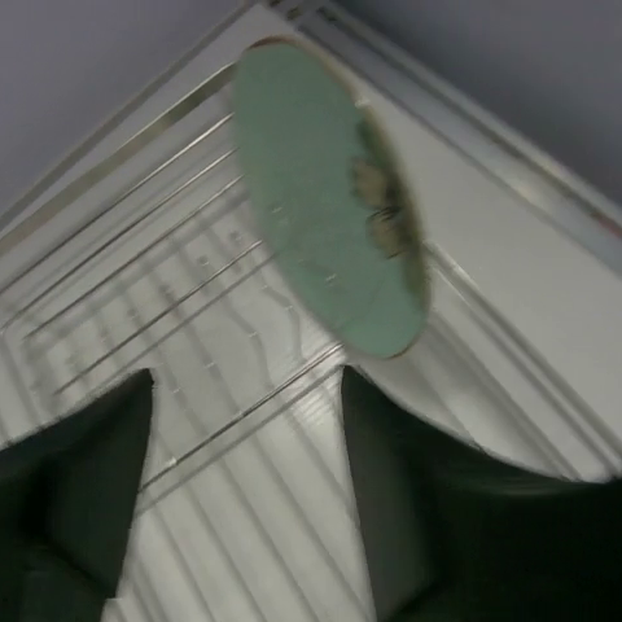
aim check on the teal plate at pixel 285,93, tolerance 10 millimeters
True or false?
false
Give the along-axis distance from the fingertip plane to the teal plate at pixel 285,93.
I'd say 0.193 meters.
